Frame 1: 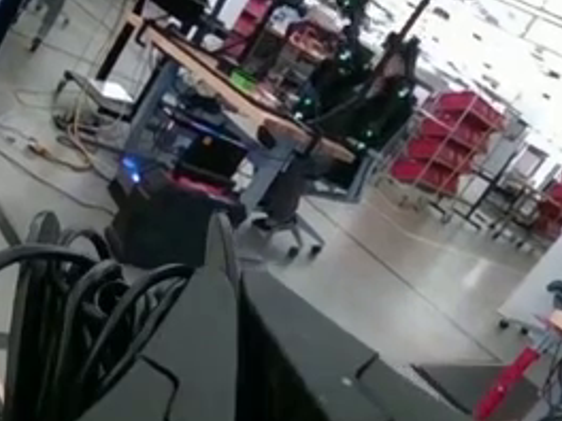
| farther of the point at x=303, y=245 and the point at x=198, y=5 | the point at x=303, y=245 |
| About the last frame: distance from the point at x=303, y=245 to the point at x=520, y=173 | 8 feet |
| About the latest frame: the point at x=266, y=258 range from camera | 12 feet |
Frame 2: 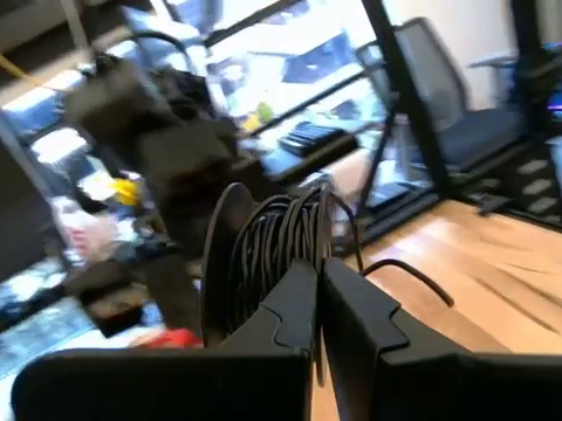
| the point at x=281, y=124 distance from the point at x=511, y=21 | 9 feet |
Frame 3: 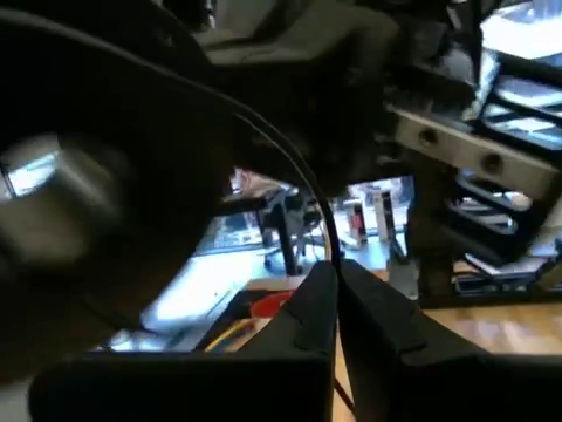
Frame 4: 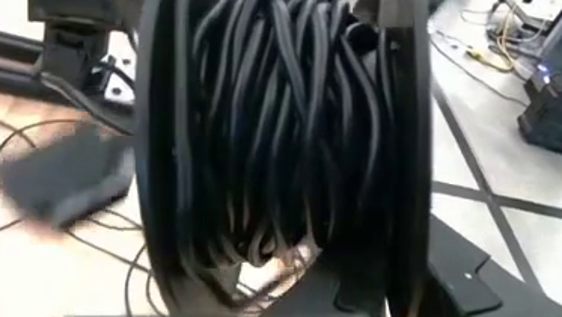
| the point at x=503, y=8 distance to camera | 12 feet |
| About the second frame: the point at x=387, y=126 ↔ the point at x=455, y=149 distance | 4 feet |
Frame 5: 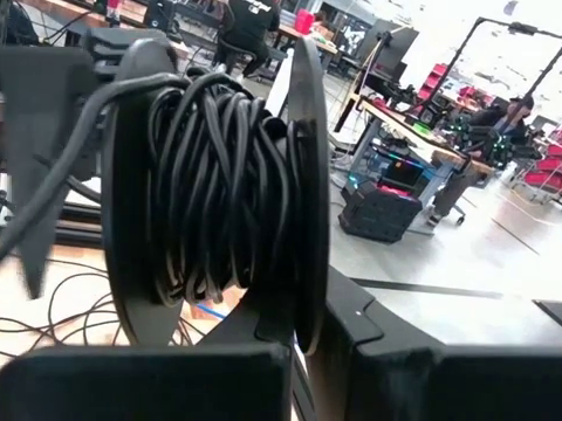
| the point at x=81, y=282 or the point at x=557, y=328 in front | the point at x=81, y=282 |
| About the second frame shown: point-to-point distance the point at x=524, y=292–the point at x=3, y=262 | 11 feet |
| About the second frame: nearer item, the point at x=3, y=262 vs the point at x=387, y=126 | the point at x=387, y=126 |
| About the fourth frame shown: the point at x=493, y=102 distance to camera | 9 feet |
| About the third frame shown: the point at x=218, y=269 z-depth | 11 feet |
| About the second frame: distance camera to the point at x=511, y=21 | 2 feet |
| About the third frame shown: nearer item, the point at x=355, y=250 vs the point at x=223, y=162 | the point at x=223, y=162 |
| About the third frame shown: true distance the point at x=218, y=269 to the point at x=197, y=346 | 9 feet |
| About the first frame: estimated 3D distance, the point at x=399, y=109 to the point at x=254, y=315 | 12 feet |
